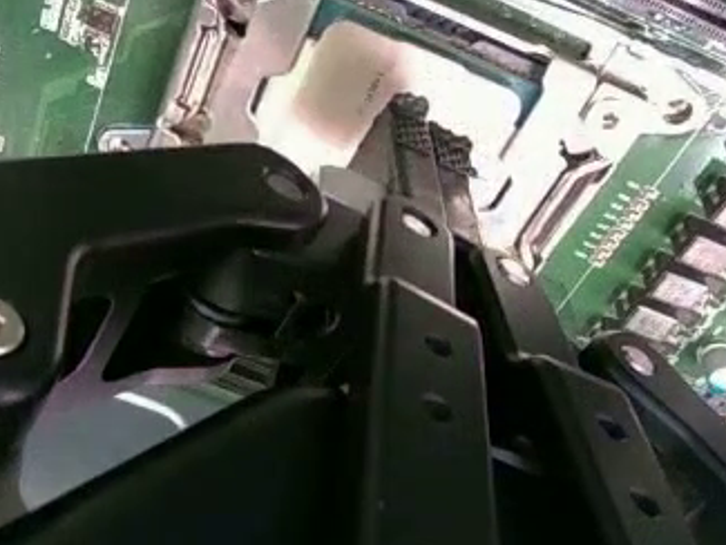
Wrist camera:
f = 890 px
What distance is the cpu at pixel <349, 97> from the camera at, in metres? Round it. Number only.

0.16

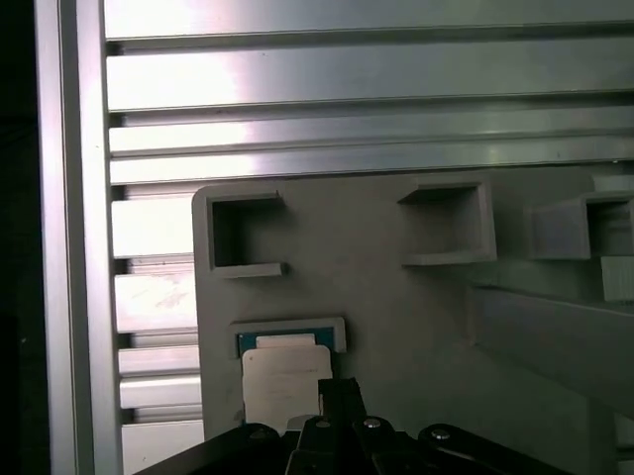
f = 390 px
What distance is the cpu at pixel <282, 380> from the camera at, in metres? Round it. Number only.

0.19

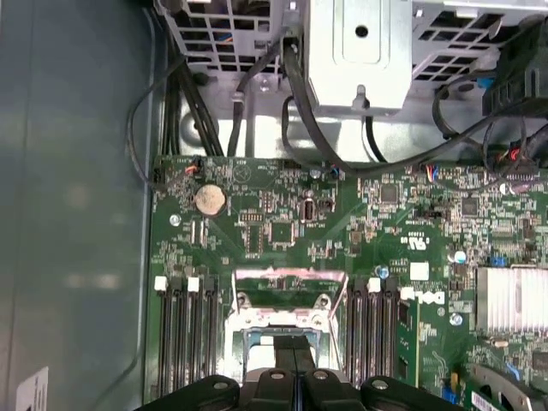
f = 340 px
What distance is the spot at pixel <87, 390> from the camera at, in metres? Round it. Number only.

0.15

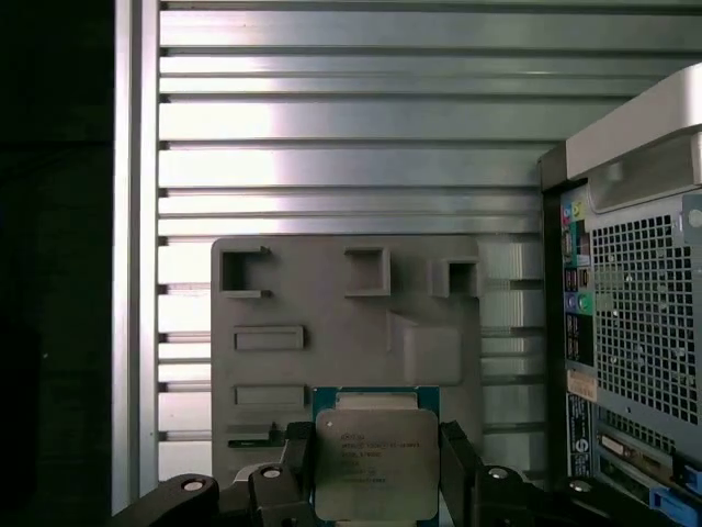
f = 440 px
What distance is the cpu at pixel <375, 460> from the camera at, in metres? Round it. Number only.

0.15

